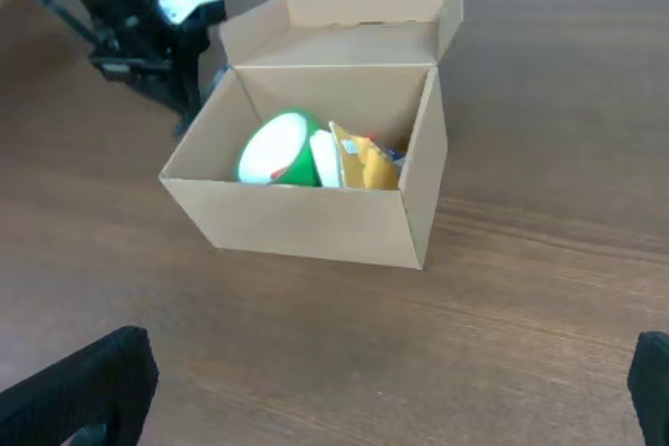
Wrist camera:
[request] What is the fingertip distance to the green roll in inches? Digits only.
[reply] 12.9
